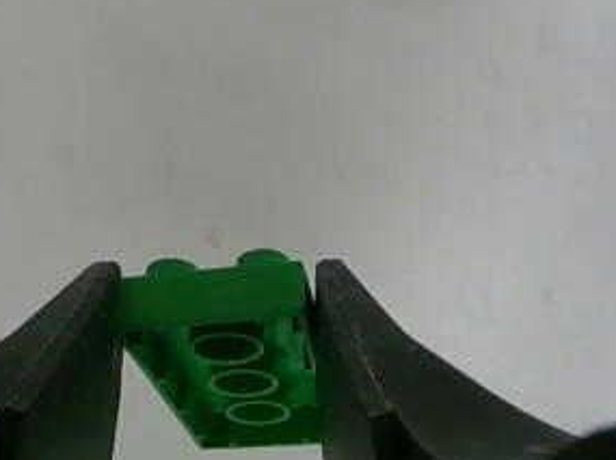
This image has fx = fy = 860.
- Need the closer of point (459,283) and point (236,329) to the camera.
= point (236,329)
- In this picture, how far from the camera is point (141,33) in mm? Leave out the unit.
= 319
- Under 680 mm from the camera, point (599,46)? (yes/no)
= yes
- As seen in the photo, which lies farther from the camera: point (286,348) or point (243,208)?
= point (243,208)
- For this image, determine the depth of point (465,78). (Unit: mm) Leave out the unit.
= 299
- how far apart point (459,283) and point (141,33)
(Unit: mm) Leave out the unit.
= 153
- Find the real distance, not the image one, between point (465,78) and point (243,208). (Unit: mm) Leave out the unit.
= 99
